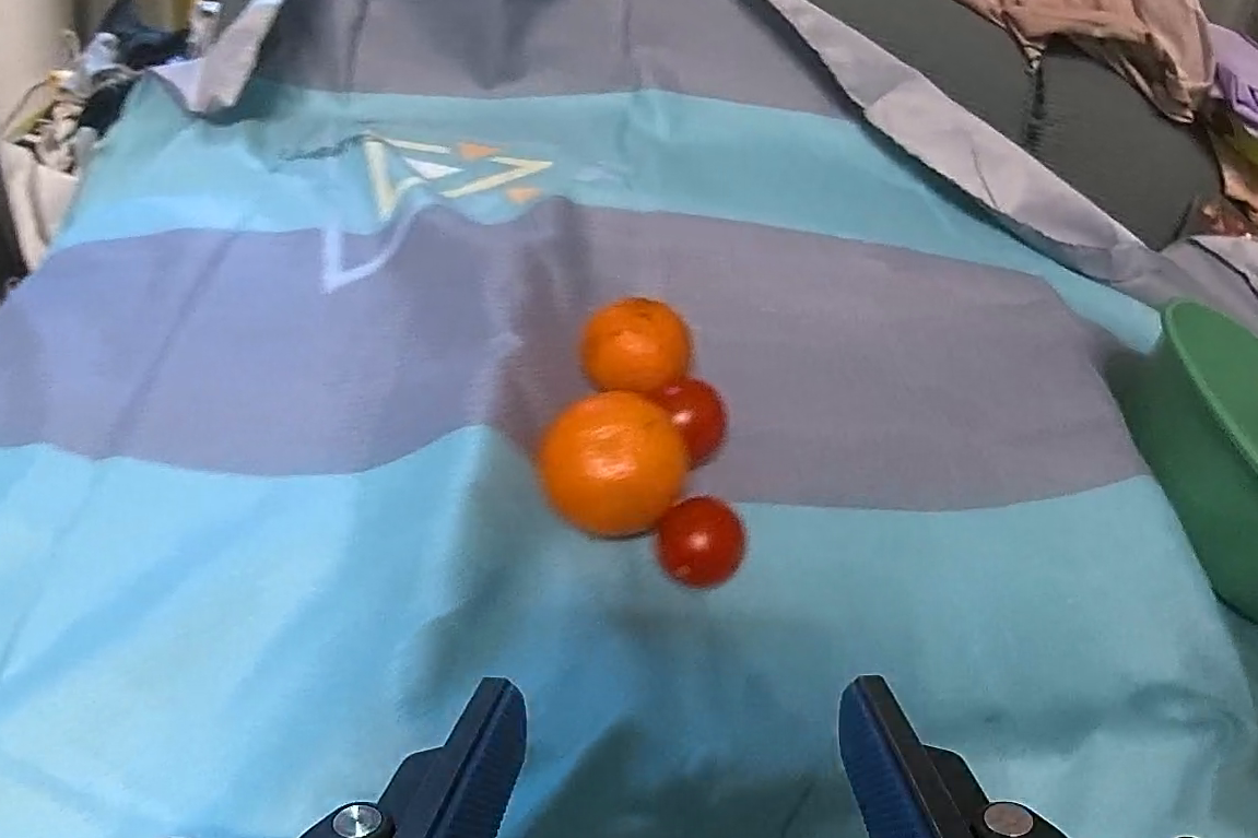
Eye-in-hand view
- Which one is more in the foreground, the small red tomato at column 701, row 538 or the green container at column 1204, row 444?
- The small red tomato
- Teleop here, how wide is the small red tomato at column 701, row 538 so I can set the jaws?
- ~2.7 cm
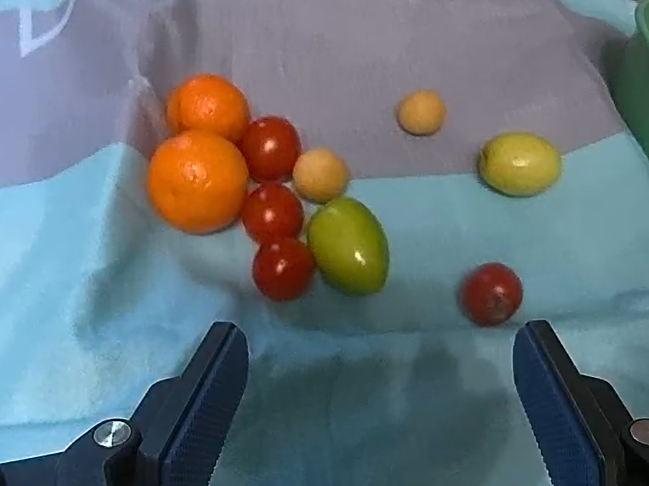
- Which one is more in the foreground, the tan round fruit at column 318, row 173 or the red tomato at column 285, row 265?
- The red tomato
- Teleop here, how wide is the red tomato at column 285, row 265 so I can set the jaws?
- ~2.5 cm
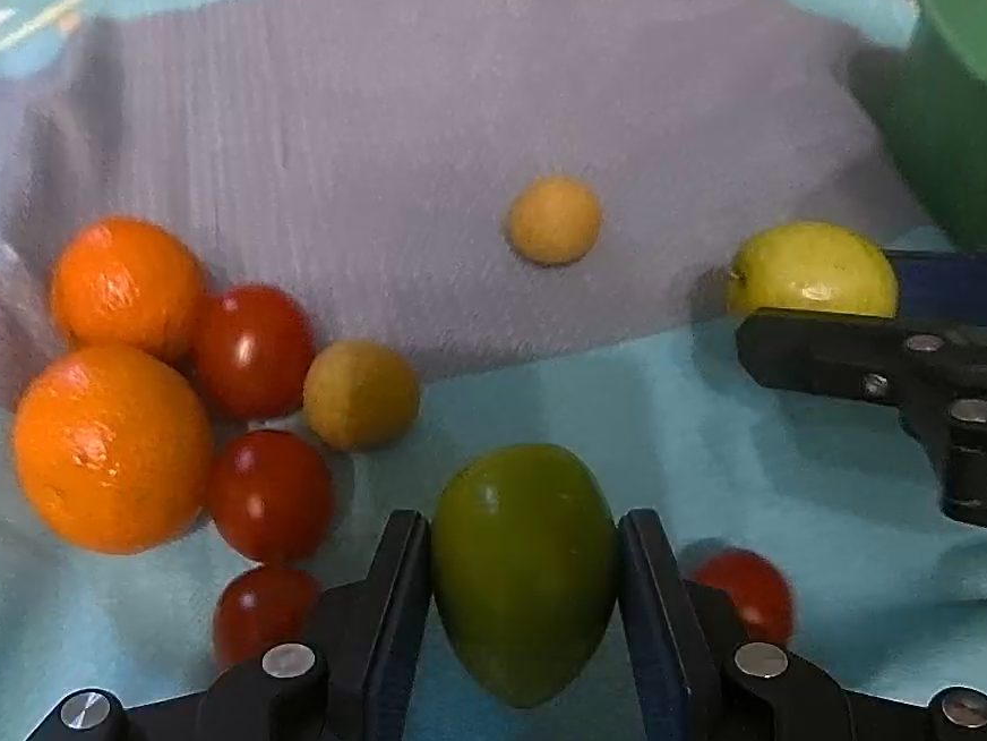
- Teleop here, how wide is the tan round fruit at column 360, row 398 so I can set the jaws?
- ~2.7 cm
